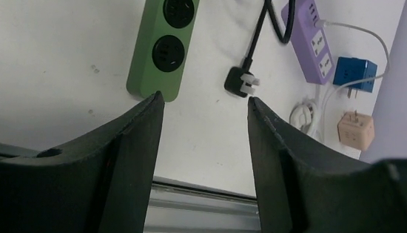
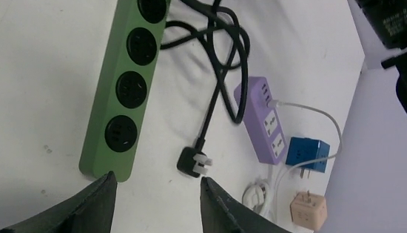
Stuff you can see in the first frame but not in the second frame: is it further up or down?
Down
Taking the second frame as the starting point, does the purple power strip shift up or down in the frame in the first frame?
Up
